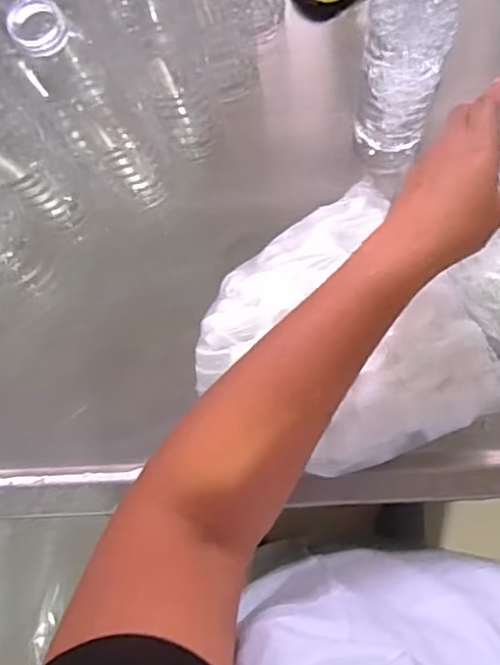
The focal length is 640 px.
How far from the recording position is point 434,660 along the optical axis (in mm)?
269

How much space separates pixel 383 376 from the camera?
1.495 feet

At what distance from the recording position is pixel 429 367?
45.3 centimetres

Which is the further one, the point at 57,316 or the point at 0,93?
the point at 57,316

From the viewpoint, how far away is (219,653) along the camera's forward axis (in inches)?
10.80

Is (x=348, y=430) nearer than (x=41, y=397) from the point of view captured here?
Yes

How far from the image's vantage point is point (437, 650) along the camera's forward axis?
278 mm

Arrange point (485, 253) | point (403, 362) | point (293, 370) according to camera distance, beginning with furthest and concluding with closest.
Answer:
1. point (485, 253)
2. point (403, 362)
3. point (293, 370)

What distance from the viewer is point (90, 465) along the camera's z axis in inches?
22.13

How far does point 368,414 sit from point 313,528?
0.741 meters

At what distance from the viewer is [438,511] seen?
130.8cm

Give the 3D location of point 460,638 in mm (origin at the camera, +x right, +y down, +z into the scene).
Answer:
(100, 145, 290)

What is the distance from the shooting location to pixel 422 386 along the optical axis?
457 mm

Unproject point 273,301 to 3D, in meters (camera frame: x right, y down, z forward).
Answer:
(0.018, -0.022, 0.461)

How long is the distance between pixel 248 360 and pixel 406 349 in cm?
14.4

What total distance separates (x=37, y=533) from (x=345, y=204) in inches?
19.75

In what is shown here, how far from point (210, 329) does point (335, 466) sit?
0.134 meters

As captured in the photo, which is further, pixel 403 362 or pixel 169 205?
pixel 169 205

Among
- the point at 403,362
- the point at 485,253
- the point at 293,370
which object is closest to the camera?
the point at 293,370

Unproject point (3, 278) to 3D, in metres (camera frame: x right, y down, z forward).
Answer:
(-0.217, -0.048, 0.601)

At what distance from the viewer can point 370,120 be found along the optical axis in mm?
503

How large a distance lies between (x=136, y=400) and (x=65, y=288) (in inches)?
4.78

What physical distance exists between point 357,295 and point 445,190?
0.088 metres
